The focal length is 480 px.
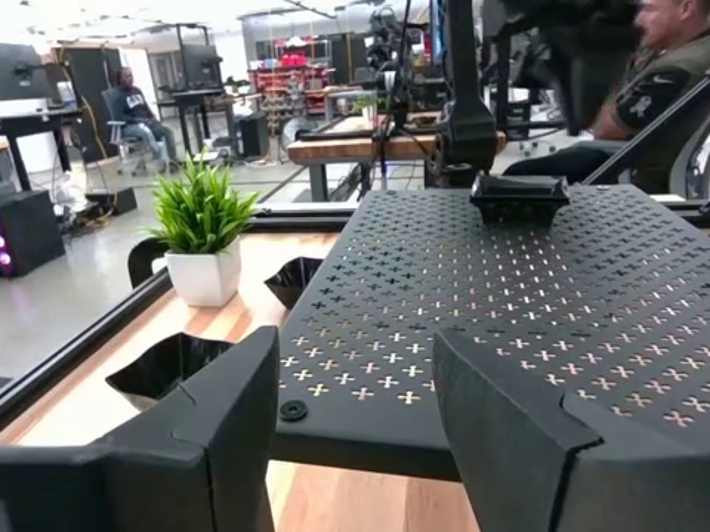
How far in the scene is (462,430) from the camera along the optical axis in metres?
0.092

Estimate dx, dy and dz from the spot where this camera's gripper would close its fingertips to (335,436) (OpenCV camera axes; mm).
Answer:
(-9, 39, 55)

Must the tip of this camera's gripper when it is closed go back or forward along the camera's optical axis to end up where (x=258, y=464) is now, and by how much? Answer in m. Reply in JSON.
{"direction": "back", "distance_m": 0.027}

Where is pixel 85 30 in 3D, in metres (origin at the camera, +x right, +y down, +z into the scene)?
(-2.413, -2.110, 4.094)

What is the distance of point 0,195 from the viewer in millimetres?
3386

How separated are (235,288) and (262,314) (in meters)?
0.077

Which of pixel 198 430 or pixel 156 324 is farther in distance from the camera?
pixel 156 324

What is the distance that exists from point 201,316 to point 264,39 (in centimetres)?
459.9

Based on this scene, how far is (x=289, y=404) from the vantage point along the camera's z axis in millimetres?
180

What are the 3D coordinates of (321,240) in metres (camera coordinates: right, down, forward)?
(-0.058, -0.043, 0.806)

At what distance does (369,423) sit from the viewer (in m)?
0.169

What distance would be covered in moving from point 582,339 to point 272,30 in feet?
16.079

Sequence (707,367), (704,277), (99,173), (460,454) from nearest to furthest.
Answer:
(460,454)
(707,367)
(704,277)
(99,173)

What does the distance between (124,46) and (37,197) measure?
6.068ft

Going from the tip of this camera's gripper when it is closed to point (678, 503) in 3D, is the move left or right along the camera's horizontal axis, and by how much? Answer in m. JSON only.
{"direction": "right", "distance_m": 0.028}

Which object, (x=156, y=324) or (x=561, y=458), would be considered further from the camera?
(x=156, y=324)

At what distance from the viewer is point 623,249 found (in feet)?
0.993

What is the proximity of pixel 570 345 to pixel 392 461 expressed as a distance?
0.096 meters

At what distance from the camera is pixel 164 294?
611 mm

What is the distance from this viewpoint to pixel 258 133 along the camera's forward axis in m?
4.757

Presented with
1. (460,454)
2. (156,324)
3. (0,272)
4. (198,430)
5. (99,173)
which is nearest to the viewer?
(198,430)

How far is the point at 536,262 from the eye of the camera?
29.0 cm

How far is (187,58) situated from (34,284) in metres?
2.625

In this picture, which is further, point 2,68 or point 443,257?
point 2,68

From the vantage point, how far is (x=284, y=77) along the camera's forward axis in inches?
180.03

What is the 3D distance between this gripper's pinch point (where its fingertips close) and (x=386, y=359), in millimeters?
97

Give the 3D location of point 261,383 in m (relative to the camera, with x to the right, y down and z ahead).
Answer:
(-0.016, 0.020, 0.081)
